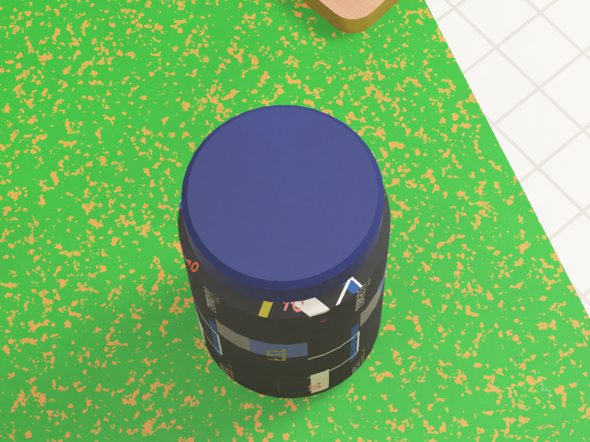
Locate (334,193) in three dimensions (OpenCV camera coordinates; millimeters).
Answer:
(12, -8, 449)

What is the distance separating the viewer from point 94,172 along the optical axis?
57.8 cm

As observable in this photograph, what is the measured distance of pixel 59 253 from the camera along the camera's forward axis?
1.851 feet

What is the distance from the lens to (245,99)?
589mm

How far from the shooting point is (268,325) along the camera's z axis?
1.515 ft

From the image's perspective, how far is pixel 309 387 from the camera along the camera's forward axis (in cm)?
52.4

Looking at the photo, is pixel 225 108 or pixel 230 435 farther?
pixel 225 108

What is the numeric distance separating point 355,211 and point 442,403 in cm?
12.0

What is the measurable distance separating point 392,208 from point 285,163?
0.403 ft

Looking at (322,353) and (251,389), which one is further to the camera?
(251,389)

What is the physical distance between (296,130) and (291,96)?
0.13 m

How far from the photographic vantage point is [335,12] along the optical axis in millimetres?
591

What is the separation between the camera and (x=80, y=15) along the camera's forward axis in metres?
0.61

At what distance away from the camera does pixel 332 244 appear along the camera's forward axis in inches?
17.43

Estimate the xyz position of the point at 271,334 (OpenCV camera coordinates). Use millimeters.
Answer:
(-7, 36, 469)

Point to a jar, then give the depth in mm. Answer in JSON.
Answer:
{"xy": [285, 248], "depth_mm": 443}

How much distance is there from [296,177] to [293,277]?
0.106 ft

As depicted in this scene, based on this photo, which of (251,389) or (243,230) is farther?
(251,389)
